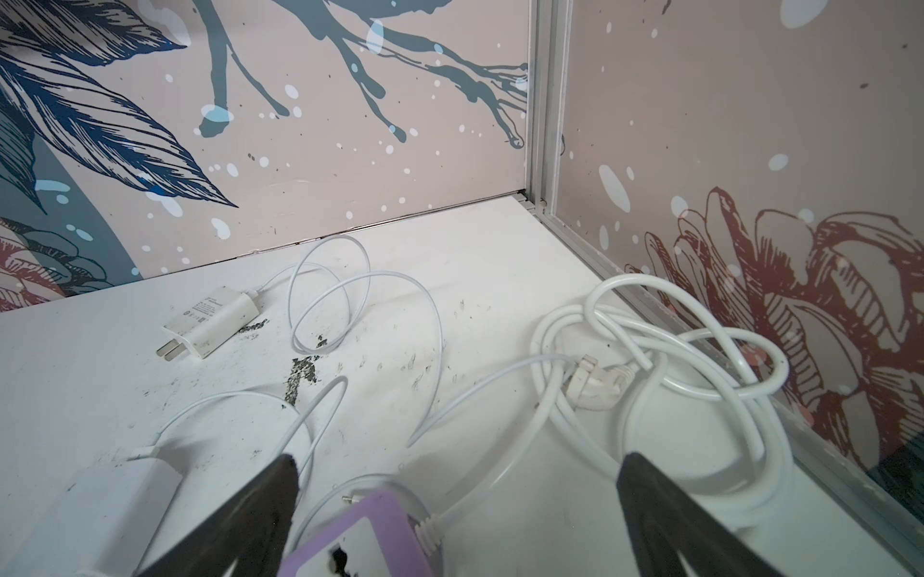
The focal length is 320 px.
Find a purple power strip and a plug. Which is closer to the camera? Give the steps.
Purple power strip: pixel (370, 533), depth ≈ 14.7 cm
Plug: pixel (197, 331), depth ≈ 27.6 cm
Compare the depths: 14.7 < 27.6
Closer: purple power strip
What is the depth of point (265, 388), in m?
0.254
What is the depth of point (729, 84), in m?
0.233
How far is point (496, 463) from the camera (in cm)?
19.6
